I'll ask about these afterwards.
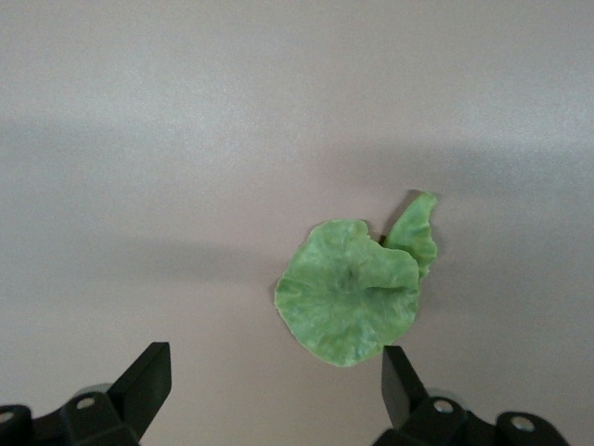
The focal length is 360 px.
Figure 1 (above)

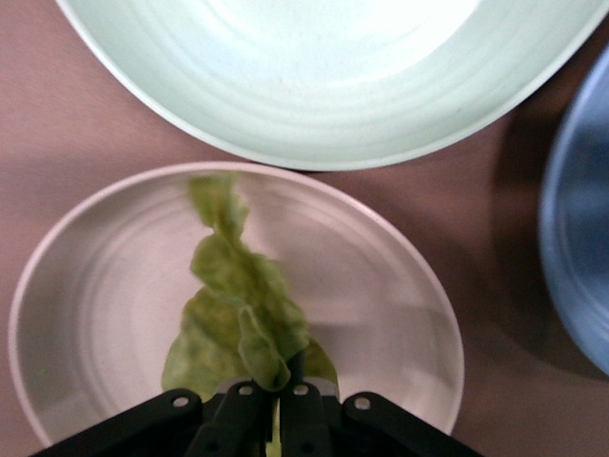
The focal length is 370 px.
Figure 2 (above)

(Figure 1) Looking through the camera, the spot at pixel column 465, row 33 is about 23.9 centimetres away.
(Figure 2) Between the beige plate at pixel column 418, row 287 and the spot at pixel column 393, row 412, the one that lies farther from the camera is the beige plate at pixel column 418, row 287.
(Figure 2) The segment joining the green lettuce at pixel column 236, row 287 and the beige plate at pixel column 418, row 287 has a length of 7.3 centimetres.
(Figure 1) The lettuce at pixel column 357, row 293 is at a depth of 27.8 centimetres.
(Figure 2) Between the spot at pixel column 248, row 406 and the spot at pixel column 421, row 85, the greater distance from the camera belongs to the spot at pixel column 421, row 85.
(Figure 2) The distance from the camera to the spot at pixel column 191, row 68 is 13.7 centimetres.
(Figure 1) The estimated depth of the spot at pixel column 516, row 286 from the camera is 27.5 centimetres.
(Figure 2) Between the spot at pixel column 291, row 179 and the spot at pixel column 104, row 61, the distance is 7.3 centimetres.
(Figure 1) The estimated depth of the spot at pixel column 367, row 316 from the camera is 28.1 centimetres.
